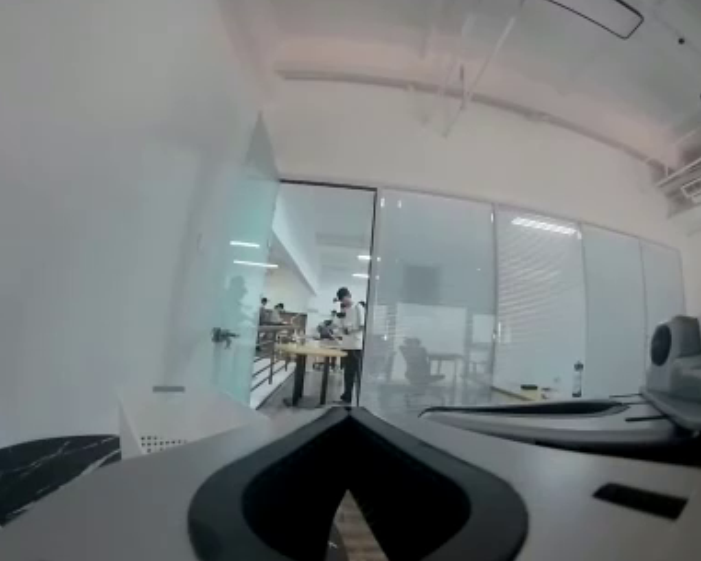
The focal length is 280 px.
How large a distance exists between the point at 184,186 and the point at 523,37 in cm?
276.2

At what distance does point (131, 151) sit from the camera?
28.51 inches

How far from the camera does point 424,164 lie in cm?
239.2

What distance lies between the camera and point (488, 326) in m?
2.242

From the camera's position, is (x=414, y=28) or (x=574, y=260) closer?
(x=414, y=28)

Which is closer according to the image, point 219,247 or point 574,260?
point 219,247

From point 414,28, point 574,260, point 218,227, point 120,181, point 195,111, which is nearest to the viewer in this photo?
point 120,181

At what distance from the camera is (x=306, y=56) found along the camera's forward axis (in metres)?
2.086

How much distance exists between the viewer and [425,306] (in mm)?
2239

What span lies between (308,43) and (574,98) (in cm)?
264.6

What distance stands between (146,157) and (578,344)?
342.5 cm

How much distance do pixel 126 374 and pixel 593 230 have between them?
380.8 cm

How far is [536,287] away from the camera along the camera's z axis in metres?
2.296

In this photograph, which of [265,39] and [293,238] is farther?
[293,238]

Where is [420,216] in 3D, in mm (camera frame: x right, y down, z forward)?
(607, -557, 2334)

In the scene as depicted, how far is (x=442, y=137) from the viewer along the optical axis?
8.001ft

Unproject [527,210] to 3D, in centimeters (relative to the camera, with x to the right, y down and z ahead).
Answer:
(171.4, -67.0, 239.9)

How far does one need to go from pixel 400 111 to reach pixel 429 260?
1511 mm

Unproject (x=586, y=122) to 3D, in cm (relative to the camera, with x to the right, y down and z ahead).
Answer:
(259.0, -171.2, 226.1)

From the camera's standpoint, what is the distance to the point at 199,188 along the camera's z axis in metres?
1.206

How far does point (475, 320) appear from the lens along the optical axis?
2245 mm

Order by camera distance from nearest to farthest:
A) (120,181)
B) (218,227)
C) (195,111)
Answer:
1. (120,181)
2. (195,111)
3. (218,227)

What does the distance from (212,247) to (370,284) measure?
124.7cm
